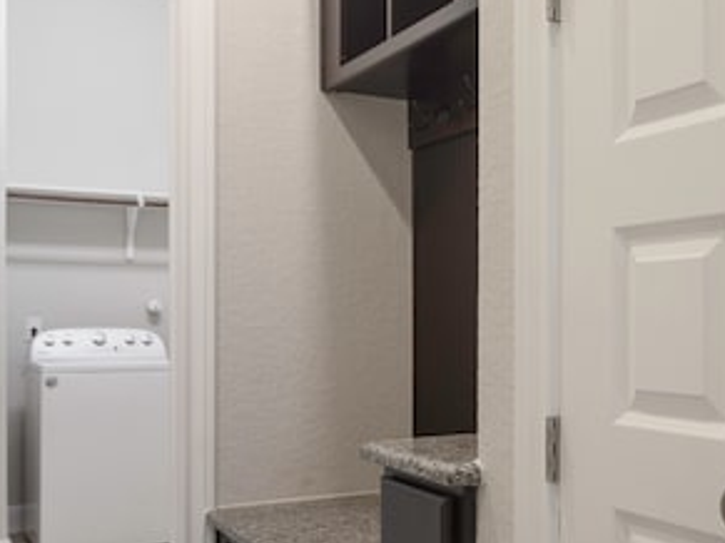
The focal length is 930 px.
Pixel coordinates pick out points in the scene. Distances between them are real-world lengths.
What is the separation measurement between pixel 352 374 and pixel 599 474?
178 cm

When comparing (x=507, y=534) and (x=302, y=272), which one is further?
(x=302, y=272)

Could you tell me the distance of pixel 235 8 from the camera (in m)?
2.77

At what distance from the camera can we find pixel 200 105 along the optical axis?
269 centimetres

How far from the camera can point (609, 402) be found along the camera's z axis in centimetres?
112

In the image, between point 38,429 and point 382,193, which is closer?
point 382,193

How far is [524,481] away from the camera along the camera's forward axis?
127cm

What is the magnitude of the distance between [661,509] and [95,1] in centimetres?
491

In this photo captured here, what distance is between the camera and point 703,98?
0.99m

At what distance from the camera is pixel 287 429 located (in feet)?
9.10

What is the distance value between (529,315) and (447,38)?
129cm

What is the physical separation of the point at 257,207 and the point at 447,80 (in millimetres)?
660

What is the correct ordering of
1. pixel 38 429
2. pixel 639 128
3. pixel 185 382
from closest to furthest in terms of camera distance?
1. pixel 639 128
2. pixel 185 382
3. pixel 38 429

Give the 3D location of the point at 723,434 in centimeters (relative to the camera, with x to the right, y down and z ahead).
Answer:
(39, 18, 95)

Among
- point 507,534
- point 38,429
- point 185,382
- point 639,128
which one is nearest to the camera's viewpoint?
point 639,128

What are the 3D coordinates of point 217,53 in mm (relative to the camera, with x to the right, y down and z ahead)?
(-390, -606, 2735)

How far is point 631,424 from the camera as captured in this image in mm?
1085

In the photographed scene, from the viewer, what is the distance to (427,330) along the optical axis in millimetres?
2887

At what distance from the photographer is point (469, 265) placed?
264 cm

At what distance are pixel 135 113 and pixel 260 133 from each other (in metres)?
2.74

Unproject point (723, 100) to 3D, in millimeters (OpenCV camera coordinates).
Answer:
(389, -185, 964)

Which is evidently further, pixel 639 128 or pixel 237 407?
pixel 237 407

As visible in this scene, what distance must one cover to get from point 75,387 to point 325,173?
2.07 metres
